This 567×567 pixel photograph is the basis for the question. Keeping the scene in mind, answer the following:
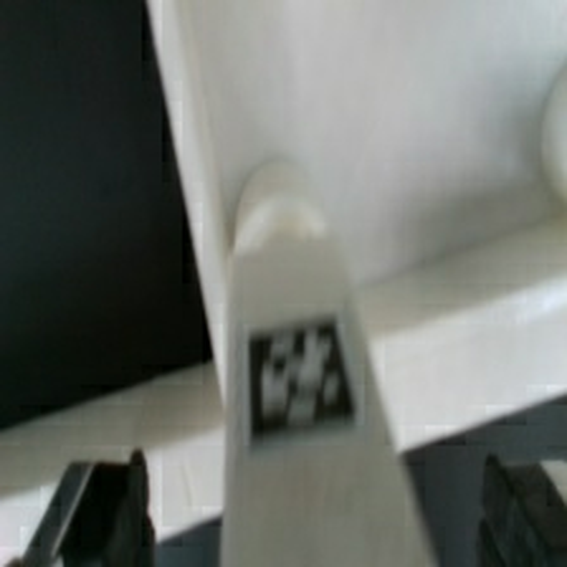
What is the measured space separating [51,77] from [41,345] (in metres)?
0.061

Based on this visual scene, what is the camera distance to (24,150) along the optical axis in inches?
5.49

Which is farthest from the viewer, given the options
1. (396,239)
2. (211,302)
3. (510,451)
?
(510,451)

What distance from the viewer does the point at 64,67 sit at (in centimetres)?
13.3

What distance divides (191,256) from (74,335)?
50 mm

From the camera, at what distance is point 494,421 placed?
18.0cm

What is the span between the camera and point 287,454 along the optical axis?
0.075 meters

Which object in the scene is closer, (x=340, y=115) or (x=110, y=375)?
(x=340, y=115)

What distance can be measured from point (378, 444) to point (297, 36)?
3.43 inches

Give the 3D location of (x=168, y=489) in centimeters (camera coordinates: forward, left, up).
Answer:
(14.4, 4.3, -4.3)

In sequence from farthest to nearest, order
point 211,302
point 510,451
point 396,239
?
point 510,451
point 396,239
point 211,302

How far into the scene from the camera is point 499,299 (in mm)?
136

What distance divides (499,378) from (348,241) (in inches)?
2.34

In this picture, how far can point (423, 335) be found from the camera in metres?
0.136

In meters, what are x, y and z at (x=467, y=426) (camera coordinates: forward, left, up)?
(0.145, -0.065, -0.030)

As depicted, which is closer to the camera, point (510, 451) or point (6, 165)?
point (6, 165)

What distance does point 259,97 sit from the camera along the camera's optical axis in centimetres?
13.8

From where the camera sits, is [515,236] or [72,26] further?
[515,236]

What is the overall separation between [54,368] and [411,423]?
0.139 m

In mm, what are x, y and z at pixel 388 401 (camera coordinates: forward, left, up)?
(140, -35, -24)

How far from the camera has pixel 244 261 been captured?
0.357 feet

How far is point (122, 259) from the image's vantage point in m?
0.152

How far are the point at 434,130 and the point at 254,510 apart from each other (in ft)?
0.357
